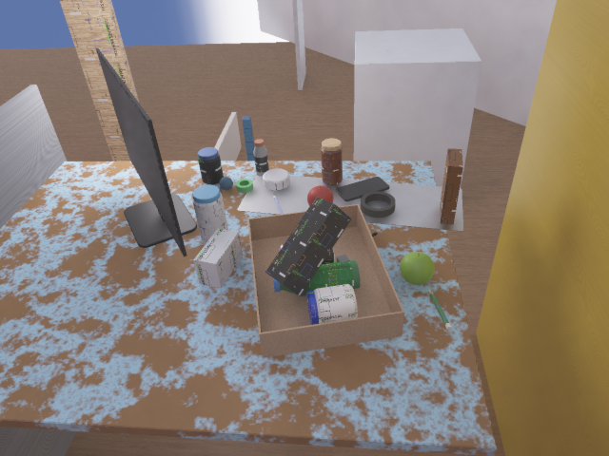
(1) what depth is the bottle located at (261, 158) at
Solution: roughly 1.56 metres
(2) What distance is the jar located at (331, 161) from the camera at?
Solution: roughly 1.47 metres
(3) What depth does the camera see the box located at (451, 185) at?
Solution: roughly 1.27 metres
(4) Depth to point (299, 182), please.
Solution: roughly 1.56 metres
